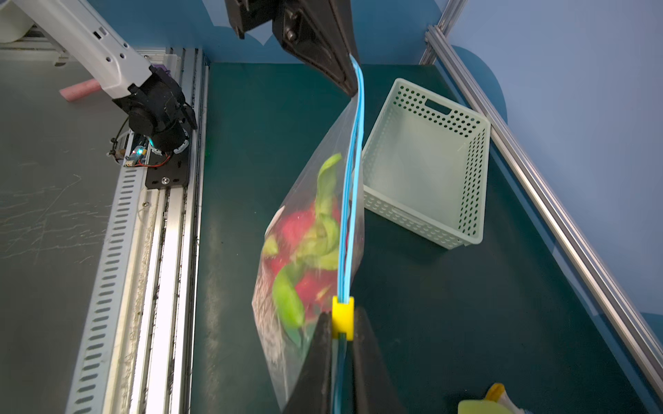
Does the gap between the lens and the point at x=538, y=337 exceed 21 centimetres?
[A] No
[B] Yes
B
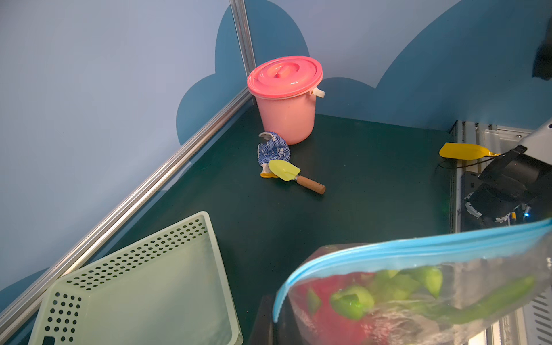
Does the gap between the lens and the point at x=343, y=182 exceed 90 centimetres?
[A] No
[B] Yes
A
